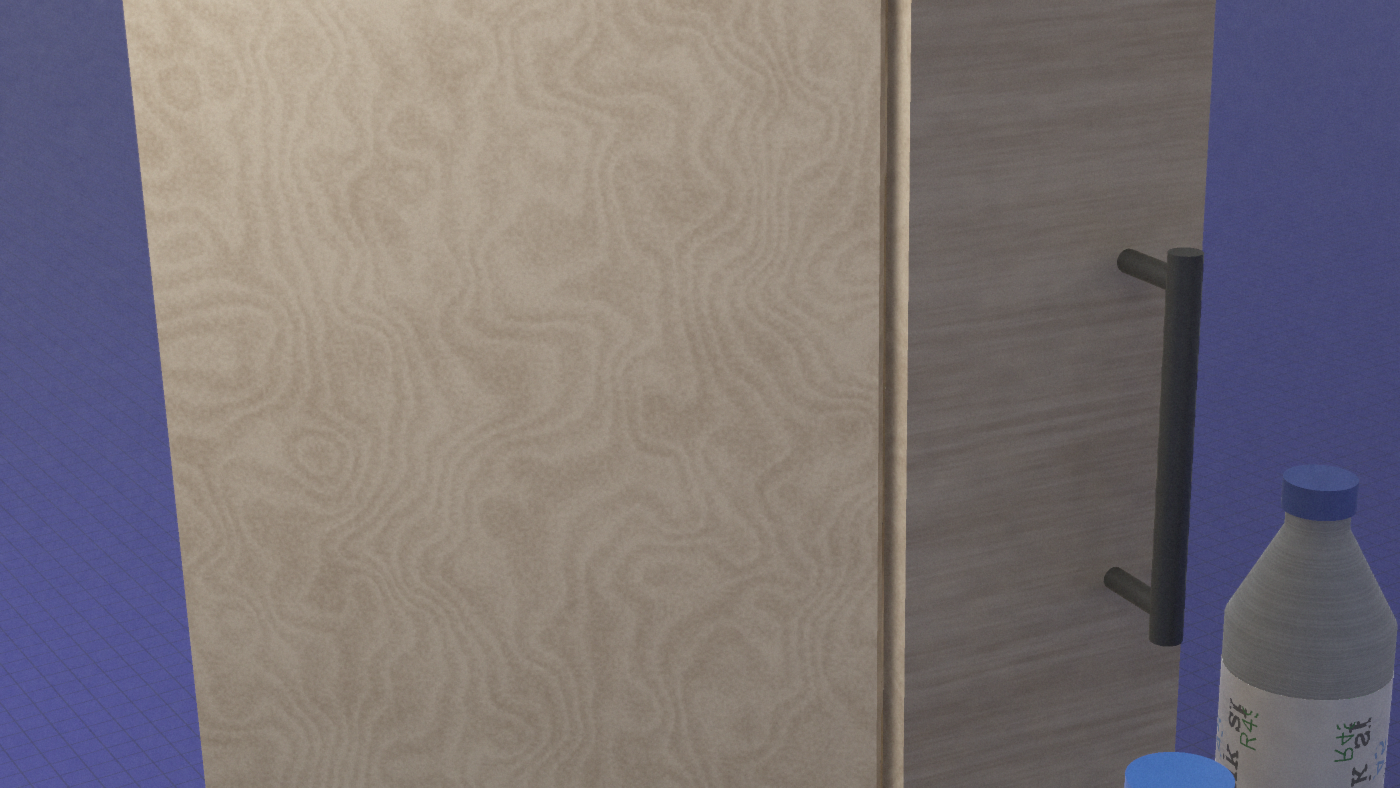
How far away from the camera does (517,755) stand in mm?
747

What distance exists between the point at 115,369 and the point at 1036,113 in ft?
3.950

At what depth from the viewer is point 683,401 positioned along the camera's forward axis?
0.696 meters

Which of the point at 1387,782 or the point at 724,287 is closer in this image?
the point at 724,287

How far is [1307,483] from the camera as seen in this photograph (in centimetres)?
88.9

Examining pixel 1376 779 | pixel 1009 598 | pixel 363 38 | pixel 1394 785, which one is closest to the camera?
pixel 363 38

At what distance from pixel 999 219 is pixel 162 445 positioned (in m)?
1.011

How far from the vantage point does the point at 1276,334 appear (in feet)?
5.760

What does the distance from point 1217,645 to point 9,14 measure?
2728mm

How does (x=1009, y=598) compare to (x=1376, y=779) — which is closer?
(x=1009, y=598)

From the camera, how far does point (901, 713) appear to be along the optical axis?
0.718m

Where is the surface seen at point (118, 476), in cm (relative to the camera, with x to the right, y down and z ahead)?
(-39.8, 5.6, 150.7)

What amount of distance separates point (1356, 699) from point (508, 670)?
365mm

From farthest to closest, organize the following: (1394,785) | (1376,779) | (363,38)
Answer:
(1394,785), (1376,779), (363,38)

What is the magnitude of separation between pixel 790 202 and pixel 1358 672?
1.197ft

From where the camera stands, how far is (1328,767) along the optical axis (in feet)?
2.949

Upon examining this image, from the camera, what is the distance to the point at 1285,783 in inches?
35.62

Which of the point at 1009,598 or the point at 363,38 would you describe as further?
the point at 1009,598

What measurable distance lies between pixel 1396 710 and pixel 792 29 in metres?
0.653

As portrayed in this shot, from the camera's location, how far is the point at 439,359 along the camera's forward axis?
70.5 centimetres

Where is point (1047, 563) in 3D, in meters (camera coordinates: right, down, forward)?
(0.114, 0.056, 0.723)

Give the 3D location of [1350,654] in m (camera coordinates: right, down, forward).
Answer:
(0.261, 0.105, 0.883)

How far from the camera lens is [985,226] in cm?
67.5
